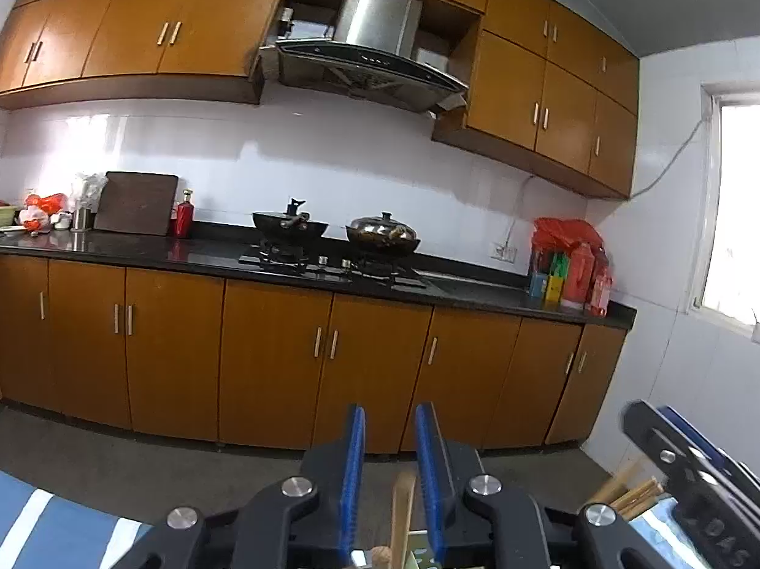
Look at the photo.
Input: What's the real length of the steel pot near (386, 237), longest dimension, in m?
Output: 0.28 metres or so.
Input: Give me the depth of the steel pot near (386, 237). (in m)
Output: Roughly 1.47 metres.
